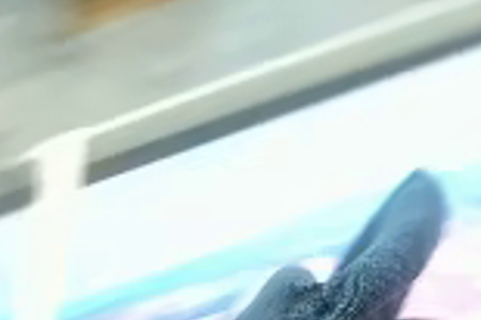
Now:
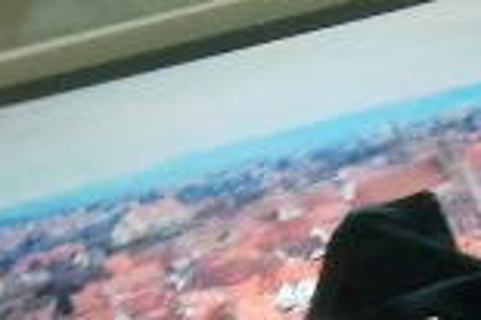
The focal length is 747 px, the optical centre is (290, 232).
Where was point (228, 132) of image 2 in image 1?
[399, 167]
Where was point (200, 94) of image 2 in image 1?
[362, 126]
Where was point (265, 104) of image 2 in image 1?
[439, 130]
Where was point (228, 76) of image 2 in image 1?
[392, 102]
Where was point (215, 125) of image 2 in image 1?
[384, 161]
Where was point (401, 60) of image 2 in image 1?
out of view
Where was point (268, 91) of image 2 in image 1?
[441, 115]
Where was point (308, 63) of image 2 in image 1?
out of view
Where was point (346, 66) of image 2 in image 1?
out of view
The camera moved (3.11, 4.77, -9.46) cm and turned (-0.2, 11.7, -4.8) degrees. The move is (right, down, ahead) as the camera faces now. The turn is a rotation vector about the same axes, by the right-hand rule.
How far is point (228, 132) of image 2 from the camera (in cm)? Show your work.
In image 1: (399, 167)
Lens distortion: small
Without the rotation = (399, 167) rotated by (0.2, -11.7, 4.8) degrees = (251, 168)
Shift in y = 168 - 132 = 36 px
Pixels from centre = 168 - 232 = -64 px
Depth = (focal length * move down - pixels from centre * move ahead) / shift = (747 * 4.77 - (-64) * (-9.46)) / 36 = (3563.19 - 605.44) / 36 = 2957.75 / 36 = 82.2 cm
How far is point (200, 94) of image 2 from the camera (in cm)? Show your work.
In image 1: (362, 126)
Lens distortion: small
Without the rotation = (362, 126) rotated by (0.2, -11.7, 4.8) degrees = (218, 123)
Shift in y = 123 - 94 = 29 px
Pixels from centre = 123 - 232 = -109 px
Depth = (focal length * move down - pixels from centre * move ahead) / shift = (747 * 4.77 - (-109) * (-9.46)) / 29 = (3563.19 - 1031.14) / 29 = 2532.05 / 29 = 87.3 cm
